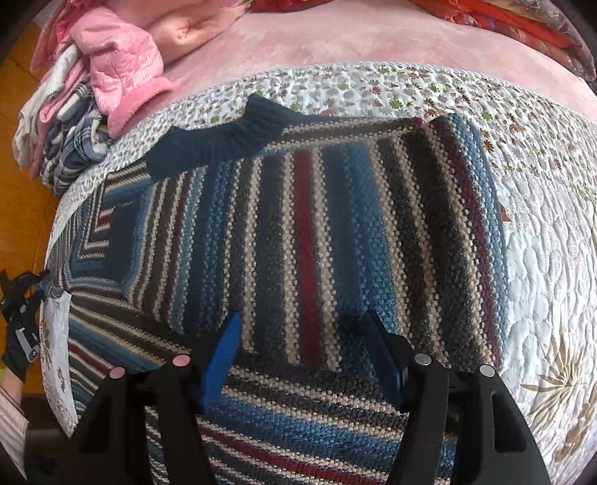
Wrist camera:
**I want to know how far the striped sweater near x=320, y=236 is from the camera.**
14.7 centimeters.

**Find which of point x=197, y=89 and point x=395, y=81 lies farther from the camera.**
Point x=197, y=89.

